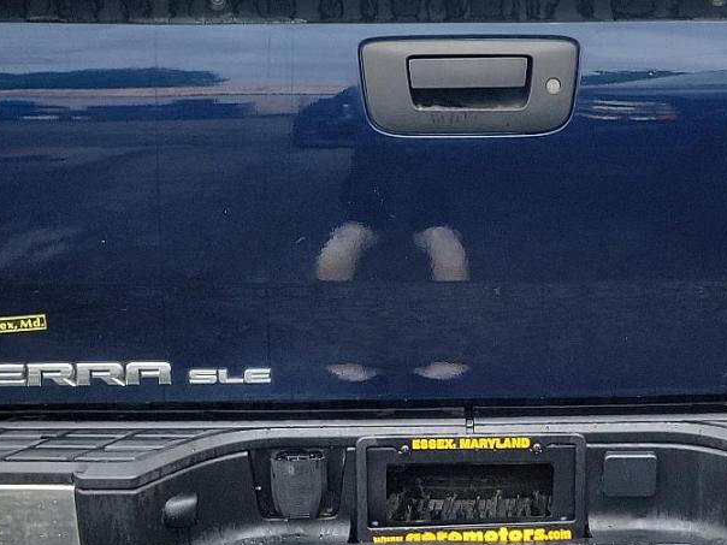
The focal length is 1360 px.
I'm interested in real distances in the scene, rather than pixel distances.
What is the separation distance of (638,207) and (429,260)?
345 mm

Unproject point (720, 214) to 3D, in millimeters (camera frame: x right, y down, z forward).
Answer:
(569, -91, 2134)

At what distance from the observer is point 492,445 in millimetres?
2180

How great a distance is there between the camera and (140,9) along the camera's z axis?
84.5 inches

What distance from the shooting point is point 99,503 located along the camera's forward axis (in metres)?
2.13

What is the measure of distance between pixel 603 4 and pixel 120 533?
1108 millimetres

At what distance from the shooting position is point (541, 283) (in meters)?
2.19

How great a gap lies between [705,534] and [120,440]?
941 millimetres

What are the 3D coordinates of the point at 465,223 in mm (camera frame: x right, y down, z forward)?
(163, -79, 2168)

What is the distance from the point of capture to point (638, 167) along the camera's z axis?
6.98 feet

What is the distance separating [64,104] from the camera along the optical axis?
2.14 m

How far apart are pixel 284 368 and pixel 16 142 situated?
21.7 inches

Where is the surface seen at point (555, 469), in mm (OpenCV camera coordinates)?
(308, 315, 2191)

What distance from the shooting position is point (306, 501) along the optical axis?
2213 millimetres

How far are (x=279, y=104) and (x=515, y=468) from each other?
70cm

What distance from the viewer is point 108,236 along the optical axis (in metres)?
2.19

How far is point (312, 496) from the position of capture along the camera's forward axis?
221cm

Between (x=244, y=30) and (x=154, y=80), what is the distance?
16cm
